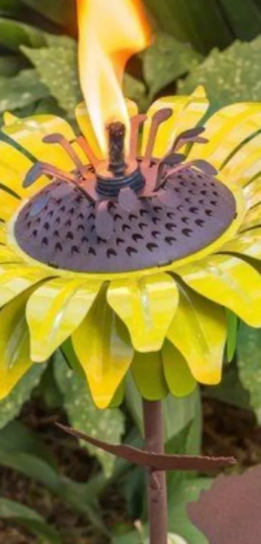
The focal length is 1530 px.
Width of the yellow metal petal at (103, 350) please.
29 millimetres

The perforated metal disc at (133, 232) length?
115 millimetres

I'm curious how wide the black wick holder at (118, 166) is.
22 millimetres

